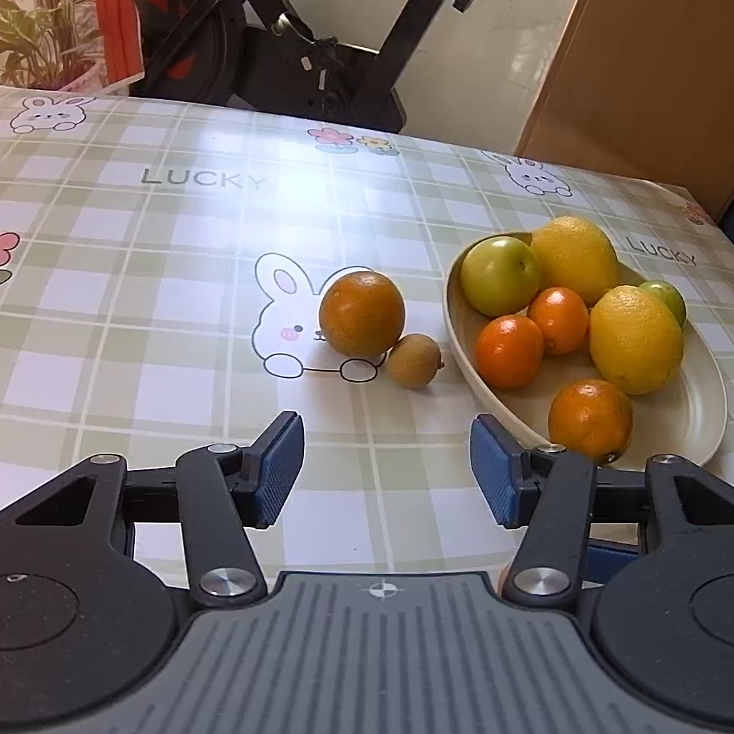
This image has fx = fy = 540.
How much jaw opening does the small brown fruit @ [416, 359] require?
24 millimeters.

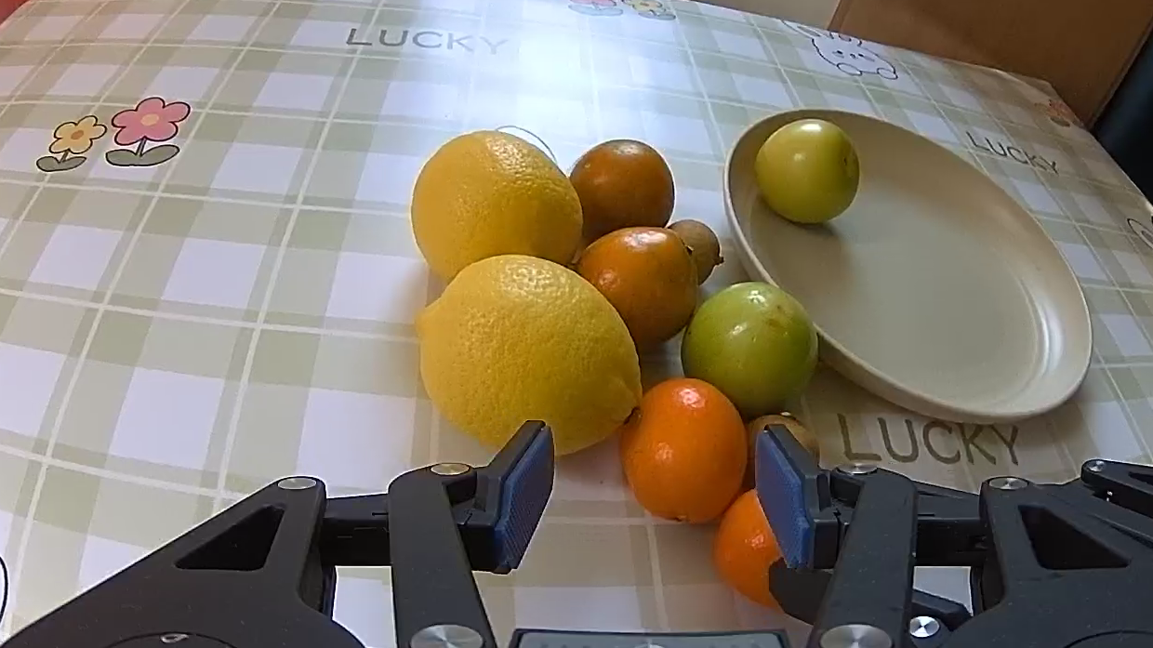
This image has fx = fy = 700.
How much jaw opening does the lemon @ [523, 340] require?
59 millimeters.

